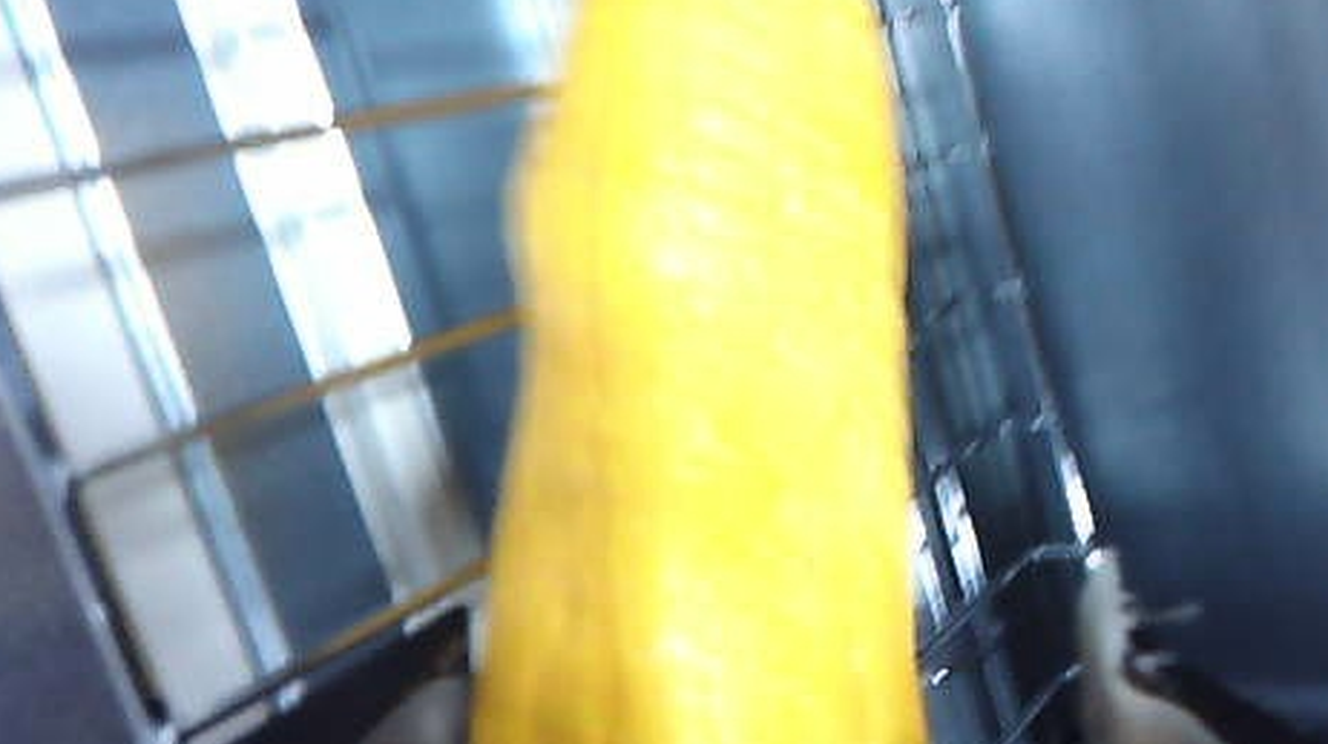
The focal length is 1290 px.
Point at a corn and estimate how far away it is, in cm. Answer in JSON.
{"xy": [697, 541], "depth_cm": 11.4}
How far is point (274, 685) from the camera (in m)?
0.191
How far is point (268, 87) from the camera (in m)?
0.190
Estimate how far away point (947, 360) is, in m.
0.257
